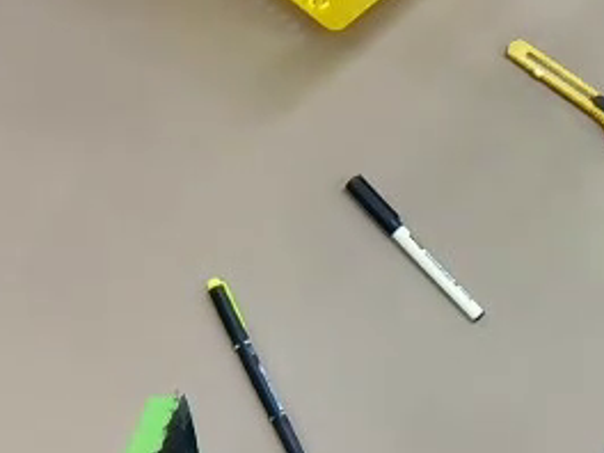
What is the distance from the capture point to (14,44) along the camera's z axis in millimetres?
598

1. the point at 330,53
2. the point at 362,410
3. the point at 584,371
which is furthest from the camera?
the point at 330,53

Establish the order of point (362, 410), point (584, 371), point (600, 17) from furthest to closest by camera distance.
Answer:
point (600, 17) > point (584, 371) > point (362, 410)

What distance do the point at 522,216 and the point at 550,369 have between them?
4.97 inches

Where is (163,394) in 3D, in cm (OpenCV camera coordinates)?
(-8.9, 10.7, 51.6)

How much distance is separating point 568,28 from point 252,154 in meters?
0.35

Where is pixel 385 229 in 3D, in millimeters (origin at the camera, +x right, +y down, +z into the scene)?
(61, 3, 603)

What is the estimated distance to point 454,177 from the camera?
637 mm

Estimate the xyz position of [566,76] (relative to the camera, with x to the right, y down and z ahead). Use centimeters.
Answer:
(23.5, -13.3, 70.2)

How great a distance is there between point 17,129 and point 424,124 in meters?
0.32

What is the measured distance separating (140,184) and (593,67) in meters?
0.43

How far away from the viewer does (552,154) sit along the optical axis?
0.67m

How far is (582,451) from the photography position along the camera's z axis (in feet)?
1.84

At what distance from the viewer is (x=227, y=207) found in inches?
22.95

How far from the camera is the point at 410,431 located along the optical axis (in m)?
0.54

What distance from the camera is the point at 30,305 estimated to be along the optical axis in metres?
0.52

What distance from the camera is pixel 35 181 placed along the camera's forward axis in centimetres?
55.7

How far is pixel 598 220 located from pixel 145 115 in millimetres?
374

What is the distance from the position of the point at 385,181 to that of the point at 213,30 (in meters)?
0.18

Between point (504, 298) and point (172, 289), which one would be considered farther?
point (504, 298)

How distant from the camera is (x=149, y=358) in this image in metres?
0.53

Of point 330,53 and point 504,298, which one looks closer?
point 504,298

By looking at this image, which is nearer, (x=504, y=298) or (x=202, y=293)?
(x=202, y=293)
